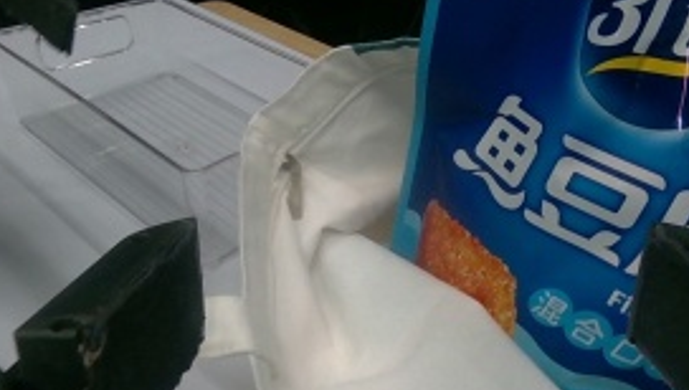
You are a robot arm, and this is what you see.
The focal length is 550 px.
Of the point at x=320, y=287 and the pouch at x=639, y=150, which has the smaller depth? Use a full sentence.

Of the point at x=320, y=287 and the pouch at x=639, y=150, nearest the camera position is the pouch at x=639, y=150.

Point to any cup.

I can't tell, because I don't see any cup.

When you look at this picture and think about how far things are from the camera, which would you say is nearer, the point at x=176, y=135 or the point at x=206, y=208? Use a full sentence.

Comparing the point at x=176, y=135 with the point at x=206, y=208, the nearer to the camera is the point at x=206, y=208.

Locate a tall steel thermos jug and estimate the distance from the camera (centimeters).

This photo doesn't show any tall steel thermos jug.

